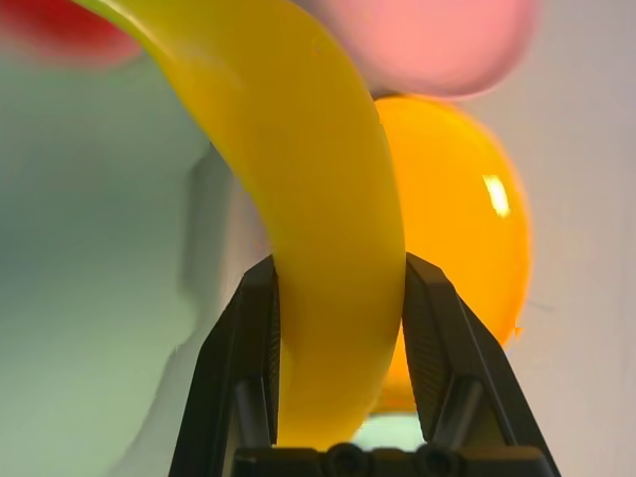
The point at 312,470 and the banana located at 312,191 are 6.0 cm apart.
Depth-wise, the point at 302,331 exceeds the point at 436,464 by 4.9 cm.
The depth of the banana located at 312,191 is 10.0 cm.
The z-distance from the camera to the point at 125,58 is 19.5 cm.
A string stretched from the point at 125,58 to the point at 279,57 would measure 13.8 cm.
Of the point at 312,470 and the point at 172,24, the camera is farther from the point at 172,24.
